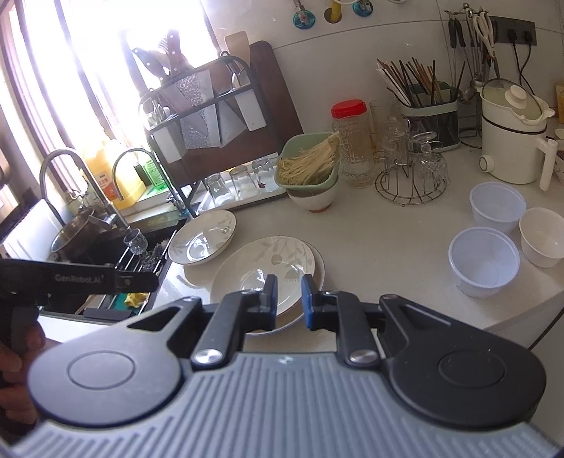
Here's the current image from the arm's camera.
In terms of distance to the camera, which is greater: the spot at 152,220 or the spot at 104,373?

spot at 152,220

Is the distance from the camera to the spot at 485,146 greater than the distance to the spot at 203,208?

no

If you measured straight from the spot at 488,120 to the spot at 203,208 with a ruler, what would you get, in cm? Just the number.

77.4

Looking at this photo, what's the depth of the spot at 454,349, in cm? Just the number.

5.1

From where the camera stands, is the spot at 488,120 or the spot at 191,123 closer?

spot at 488,120

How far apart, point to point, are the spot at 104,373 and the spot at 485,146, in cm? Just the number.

69.0

